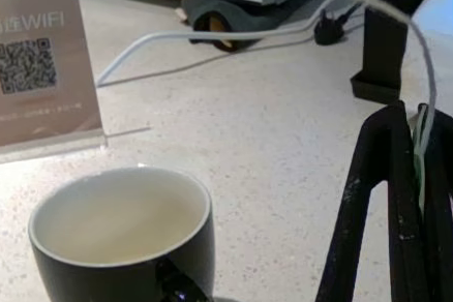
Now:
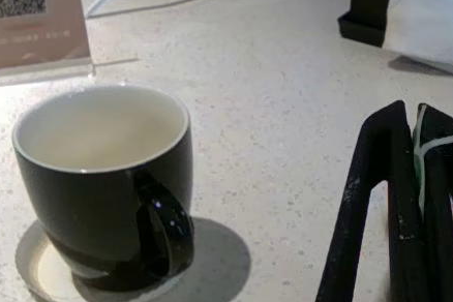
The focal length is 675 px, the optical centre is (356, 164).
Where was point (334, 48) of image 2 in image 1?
[348, 108]
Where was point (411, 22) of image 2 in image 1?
[426, 81]
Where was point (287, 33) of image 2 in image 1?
[299, 95]
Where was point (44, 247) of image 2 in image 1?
out of view
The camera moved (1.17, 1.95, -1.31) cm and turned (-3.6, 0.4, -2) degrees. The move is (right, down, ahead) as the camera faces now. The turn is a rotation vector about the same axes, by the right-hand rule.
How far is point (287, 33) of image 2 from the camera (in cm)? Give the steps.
Match in image 1: (299, 95)
Lens distortion: small
With the camera's turn undone = (299, 95) rotated by (3.6, -0.4, 2) degrees = (297, 50)
Parallax in y = 50 - 33 = 17 px
Pixels from centre = 50 - 164 = -114 px
Depth = (focal length · move down - pixels from centre · move ahead) / parallax = (675 · 1.95 - (-114) · (-1.31)) / 17 = (1316.25 - 149.34) / 17 = 1166.91 / 17 = 68.6 cm
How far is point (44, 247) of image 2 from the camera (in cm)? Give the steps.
Match in image 1: out of view, so can't triangulate
Depth ≈ 41.0 cm
